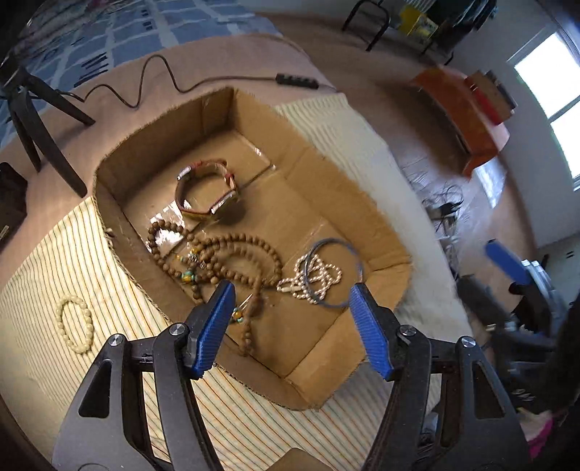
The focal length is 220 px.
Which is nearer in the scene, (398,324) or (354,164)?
(398,324)

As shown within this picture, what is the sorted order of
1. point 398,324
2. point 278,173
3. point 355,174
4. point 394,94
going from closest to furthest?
1. point 398,324
2. point 278,173
3. point 355,174
4. point 394,94

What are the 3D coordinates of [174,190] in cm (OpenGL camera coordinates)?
(-11.4, 3.8, -19.7)

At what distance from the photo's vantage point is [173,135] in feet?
0.598

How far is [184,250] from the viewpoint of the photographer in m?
0.186

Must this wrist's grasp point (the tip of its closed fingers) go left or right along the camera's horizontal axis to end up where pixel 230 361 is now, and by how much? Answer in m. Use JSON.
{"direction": "left", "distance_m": 0.043}

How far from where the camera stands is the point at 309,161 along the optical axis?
20.5cm

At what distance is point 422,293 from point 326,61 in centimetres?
117.5

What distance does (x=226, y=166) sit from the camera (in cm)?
20.2

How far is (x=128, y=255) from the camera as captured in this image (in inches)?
5.17

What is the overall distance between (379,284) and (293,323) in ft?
0.311

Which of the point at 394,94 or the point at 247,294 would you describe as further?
the point at 394,94

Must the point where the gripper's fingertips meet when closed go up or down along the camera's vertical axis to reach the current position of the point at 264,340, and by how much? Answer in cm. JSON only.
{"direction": "down", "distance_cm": 6.7}

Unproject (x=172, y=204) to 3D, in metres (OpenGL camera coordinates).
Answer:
(-0.113, 0.023, -0.193)

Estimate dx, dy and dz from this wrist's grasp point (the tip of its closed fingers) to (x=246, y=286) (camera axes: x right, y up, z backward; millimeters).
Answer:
(-40, -17, -65)

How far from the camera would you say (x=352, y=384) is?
19.9 centimetres

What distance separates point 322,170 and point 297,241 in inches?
2.87

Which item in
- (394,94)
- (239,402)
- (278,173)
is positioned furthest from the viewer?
(394,94)

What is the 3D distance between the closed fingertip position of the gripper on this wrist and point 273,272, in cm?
7.7

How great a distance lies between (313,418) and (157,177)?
30.3 cm

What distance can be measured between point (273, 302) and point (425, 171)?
3.246 ft

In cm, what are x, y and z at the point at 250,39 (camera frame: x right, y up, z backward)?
(-8.0, 37.9, -32.3)

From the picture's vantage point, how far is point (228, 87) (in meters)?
0.184

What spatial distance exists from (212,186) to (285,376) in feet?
0.654

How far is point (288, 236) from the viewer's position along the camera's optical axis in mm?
221

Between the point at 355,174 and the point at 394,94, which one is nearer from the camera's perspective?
the point at 355,174

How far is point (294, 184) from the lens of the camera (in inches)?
9.33
